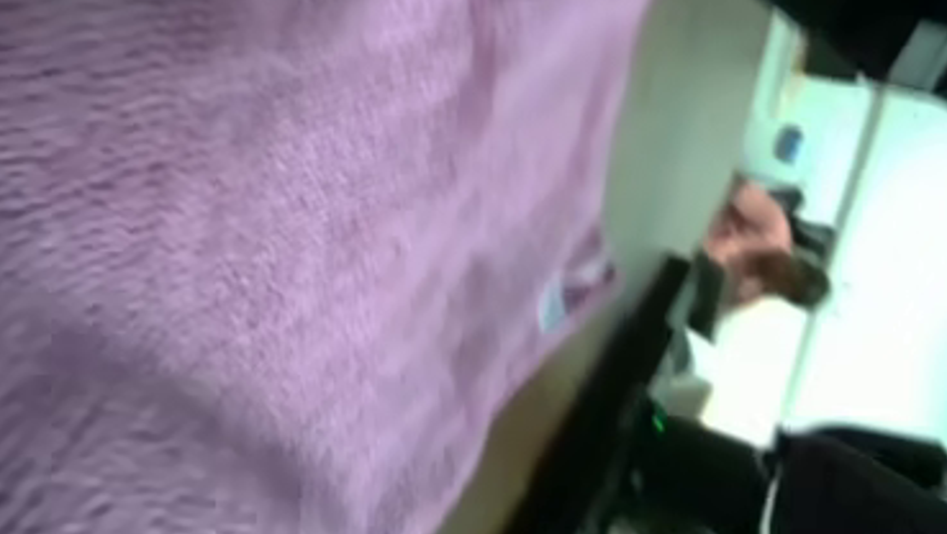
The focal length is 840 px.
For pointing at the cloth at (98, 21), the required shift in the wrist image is up.
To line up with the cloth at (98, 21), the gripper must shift left.
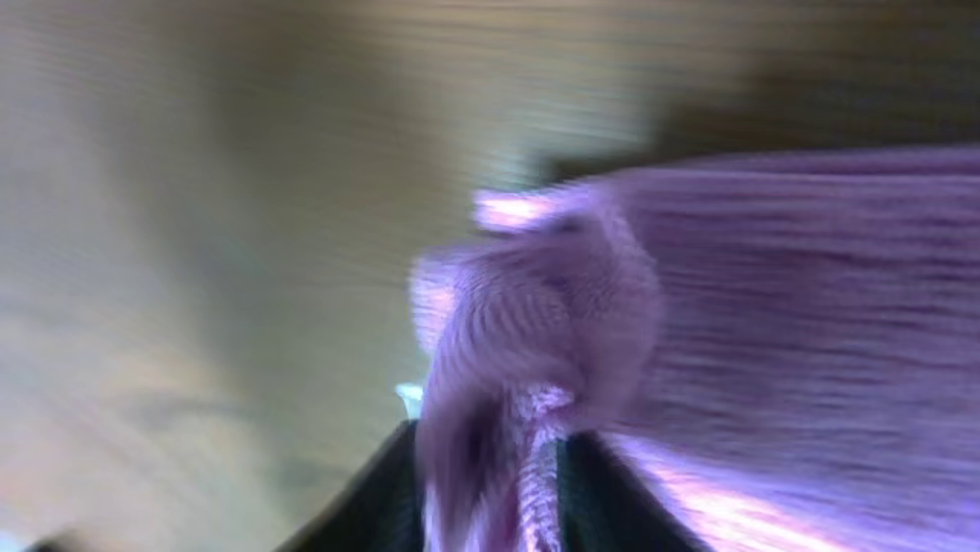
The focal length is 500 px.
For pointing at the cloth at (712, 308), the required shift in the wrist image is up.
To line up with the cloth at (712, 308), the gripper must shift right.
